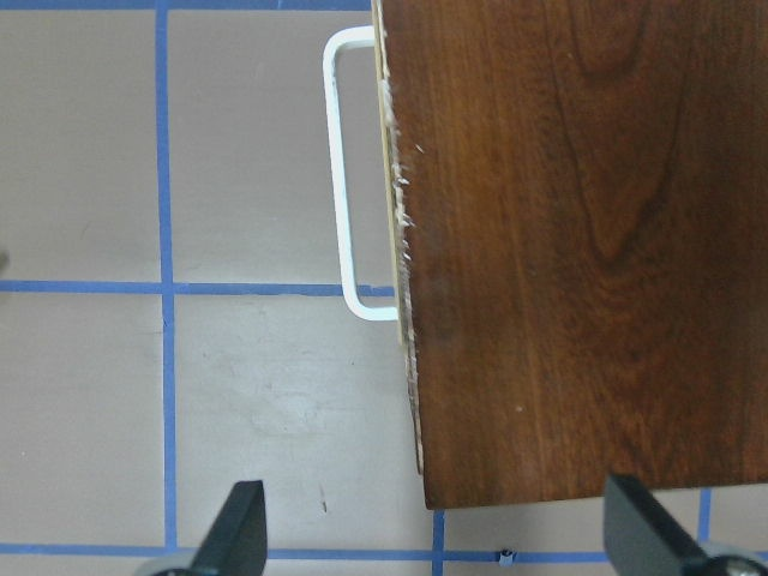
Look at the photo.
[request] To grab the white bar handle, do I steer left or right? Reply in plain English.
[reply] To bring the tool in line with the white bar handle, nudge it left.
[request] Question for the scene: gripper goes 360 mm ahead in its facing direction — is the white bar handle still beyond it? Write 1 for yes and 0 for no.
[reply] 0
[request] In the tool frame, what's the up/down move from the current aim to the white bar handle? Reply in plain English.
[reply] In the gripper's frame, the white bar handle sits relative to its pointing line, up or down, at 186 mm up.
